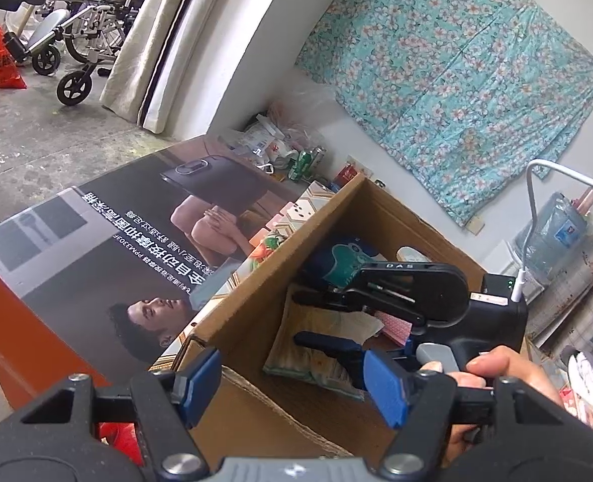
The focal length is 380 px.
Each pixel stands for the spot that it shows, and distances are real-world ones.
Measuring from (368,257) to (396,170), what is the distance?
4.964ft

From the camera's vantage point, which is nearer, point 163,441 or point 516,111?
point 163,441

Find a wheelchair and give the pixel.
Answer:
(73, 40)

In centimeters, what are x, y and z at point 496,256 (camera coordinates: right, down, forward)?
(102.9, 6.6, 173.9)

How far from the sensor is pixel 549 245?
4.900 feet

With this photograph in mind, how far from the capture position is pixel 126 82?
4.610ft

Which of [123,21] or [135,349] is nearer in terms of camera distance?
[135,349]

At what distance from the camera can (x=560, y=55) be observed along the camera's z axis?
4.349ft

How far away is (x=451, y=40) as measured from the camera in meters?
1.502

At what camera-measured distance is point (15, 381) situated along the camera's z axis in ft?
1.328

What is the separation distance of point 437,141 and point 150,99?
1.349 m

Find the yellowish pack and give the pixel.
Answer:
(314, 356)

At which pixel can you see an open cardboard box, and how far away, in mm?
[249,295], 225 mm

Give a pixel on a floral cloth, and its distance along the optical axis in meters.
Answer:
(450, 64), 1.552 meters

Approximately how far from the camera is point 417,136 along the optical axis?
1751mm

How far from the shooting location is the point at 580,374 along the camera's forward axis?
622 millimetres

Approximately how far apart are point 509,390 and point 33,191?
122.5 centimetres

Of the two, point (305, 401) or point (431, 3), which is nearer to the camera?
point (305, 401)

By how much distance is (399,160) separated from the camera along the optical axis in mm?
1828

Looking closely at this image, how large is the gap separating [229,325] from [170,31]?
4.804 feet

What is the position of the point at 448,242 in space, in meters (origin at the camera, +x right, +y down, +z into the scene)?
(0.209, 0.000, 0.491)

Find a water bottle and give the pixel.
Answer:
[557,235]
